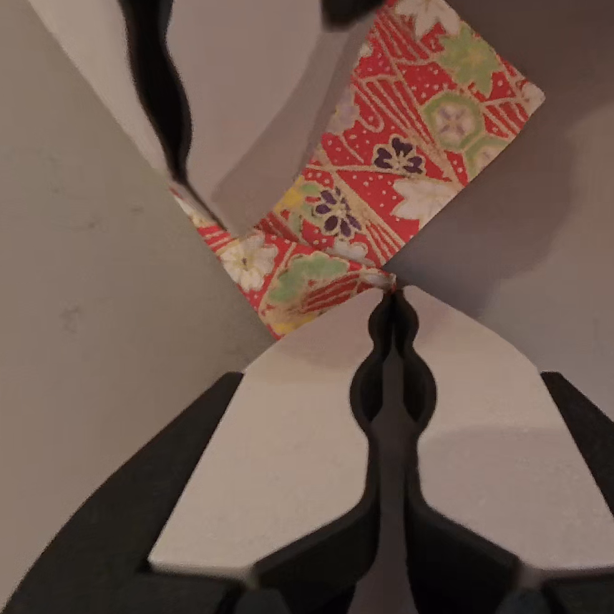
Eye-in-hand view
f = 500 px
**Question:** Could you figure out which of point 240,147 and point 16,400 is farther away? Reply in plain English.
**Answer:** For point 240,147 versus point 16,400, the deeper object is point 16,400.

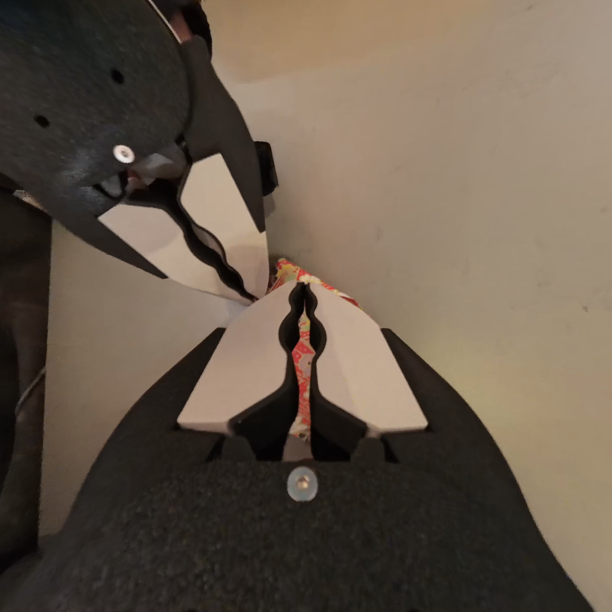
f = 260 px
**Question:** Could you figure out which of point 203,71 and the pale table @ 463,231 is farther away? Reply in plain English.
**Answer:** For point 203,71 versus the pale table @ 463,231, the deeper object is the pale table @ 463,231.

